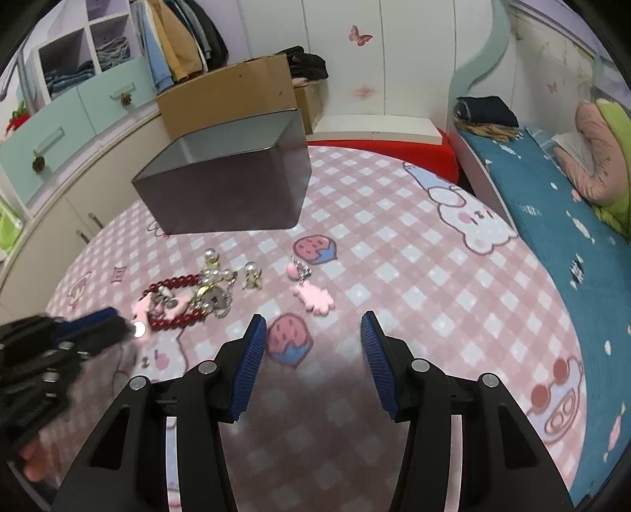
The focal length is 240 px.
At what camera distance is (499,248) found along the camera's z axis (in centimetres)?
14.2

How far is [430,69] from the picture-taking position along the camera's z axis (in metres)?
0.882

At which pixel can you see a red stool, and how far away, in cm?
[394,152], 102.2 cm

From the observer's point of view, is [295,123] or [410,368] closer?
[410,368]

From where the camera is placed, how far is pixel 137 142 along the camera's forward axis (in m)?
0.642

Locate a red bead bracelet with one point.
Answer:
(174, 284)

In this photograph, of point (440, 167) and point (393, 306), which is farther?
point (440, 167)

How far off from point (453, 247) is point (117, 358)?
263 millimetres

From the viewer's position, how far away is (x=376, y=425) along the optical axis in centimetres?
9.3

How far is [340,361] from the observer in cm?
11.8

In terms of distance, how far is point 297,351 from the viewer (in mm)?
125

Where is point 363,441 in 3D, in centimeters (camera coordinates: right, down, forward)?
(2.4, 8.4, 8.9)

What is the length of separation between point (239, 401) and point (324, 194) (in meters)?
0.178

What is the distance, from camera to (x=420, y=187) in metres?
0.197

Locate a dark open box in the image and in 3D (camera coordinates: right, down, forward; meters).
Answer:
[229,185], at (-0.058, -0.054, 0.160)

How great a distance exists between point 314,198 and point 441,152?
1.072 metres

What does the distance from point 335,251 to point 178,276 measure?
12.4 cm

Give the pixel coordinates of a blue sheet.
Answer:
[552,221]

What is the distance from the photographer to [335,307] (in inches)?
5.46

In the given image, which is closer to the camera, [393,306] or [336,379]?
[336,379]

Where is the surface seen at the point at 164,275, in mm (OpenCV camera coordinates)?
(-123, 11, 178)
